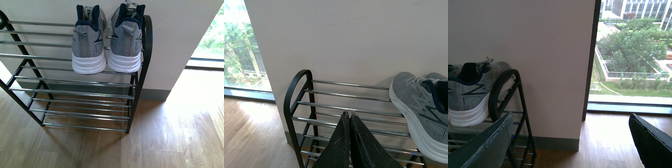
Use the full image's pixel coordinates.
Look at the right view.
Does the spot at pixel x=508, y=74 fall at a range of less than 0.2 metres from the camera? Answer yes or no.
No.
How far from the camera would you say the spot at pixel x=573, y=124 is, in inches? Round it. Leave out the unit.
28
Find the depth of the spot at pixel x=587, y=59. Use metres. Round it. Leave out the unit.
0.51
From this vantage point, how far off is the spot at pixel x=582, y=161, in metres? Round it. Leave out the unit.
0.79
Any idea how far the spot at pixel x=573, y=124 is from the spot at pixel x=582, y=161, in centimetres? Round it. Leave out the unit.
26
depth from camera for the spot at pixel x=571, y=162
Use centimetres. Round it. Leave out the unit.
78
